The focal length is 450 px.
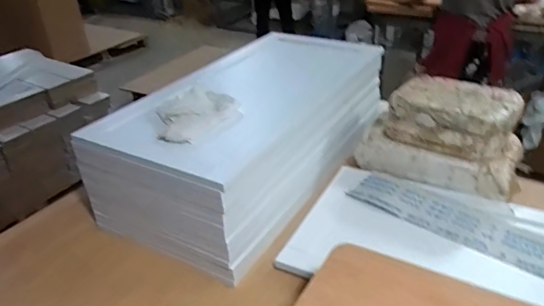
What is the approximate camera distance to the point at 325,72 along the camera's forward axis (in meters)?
1.124

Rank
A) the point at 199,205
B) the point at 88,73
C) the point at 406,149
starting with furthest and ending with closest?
the point at 88,73, the point at 406,149, the point at 199,205

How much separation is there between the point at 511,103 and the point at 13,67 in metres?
2.258

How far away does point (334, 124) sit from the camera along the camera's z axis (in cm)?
106.0

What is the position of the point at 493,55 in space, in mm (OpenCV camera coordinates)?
(999, -440, 2031)

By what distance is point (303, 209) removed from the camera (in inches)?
39.52

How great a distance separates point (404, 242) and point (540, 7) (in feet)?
6.079

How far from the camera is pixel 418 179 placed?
100.3 cm

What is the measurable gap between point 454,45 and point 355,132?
4.003ft

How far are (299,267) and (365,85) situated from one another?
57.5 cm

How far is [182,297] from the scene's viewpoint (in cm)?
81.2

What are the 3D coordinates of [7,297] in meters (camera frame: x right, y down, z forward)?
(-0.477, 0.261, 0.824)

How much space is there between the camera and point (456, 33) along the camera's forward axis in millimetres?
2107

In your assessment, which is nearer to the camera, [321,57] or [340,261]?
[340,261]

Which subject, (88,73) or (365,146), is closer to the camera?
(365,146)

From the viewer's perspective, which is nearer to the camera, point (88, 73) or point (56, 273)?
point (56, 273)

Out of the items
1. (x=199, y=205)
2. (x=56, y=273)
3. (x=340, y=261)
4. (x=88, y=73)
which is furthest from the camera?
(x=88, y=73)

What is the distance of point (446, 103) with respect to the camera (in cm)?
96.2

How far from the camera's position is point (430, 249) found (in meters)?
0.853

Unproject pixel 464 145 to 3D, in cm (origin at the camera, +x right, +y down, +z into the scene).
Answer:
(39.8, -1.7, 93.3)

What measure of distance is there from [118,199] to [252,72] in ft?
1.458

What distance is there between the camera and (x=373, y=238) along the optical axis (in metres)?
0.883

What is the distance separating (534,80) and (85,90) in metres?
2.355
